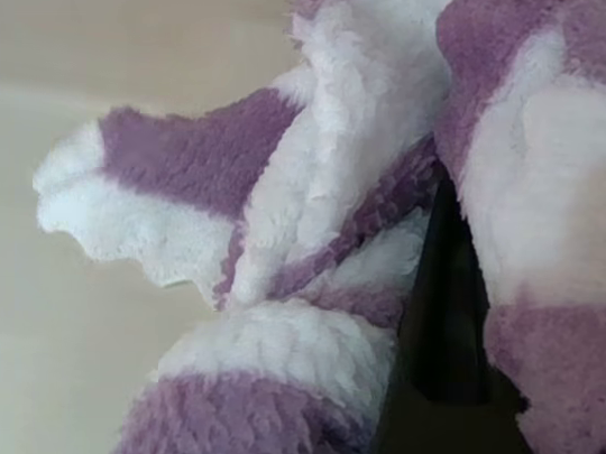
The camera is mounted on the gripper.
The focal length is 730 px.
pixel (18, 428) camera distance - 189 millimetres
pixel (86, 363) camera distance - 192 millimetres
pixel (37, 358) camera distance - 197 millimetres
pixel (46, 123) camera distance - 231 millimetres
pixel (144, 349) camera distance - 189 millimetres
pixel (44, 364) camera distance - 195 millimetres
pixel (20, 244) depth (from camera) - 215 millimetres
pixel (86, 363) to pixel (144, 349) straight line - 15 millimetres
